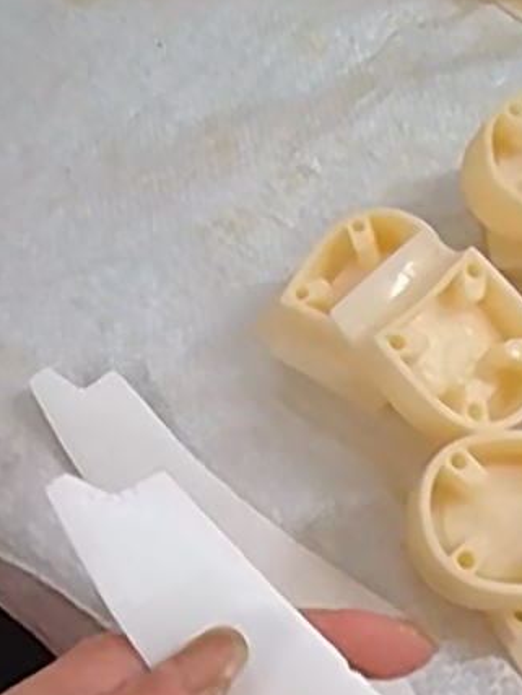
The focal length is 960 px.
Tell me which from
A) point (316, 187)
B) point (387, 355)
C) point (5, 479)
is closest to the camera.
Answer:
point (387, 355)

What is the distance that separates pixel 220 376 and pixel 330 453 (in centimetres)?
4.9

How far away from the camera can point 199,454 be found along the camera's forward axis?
333 millimetres

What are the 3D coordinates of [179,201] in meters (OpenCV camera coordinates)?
(-0.032, -0.057, 0.373)

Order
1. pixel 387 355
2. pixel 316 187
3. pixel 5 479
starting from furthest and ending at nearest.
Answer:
pixel 316 187, pixel 5 479, pixel 387 355

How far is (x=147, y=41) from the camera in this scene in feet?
1.345

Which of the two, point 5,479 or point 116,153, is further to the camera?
point 116,153

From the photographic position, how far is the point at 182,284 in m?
0.359

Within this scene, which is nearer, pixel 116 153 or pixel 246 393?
pixel 246 393

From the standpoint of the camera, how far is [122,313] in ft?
1.169

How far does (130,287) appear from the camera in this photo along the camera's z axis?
360 millimetres

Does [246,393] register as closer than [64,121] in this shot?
Yes

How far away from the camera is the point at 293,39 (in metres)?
0.407

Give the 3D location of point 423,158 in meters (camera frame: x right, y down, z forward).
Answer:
(0.065, -0.075, 0.373)

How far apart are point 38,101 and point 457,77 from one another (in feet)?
0.586

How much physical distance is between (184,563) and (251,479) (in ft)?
0.318

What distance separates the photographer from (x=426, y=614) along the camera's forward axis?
0.968 feet

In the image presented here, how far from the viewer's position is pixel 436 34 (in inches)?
15.92

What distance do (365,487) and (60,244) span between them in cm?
15.0

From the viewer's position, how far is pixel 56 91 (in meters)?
0.409

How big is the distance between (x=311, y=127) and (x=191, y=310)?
9.1 centimetres

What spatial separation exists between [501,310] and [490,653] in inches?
4.02

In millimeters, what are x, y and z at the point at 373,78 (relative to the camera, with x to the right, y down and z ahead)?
(47, -113, 394)
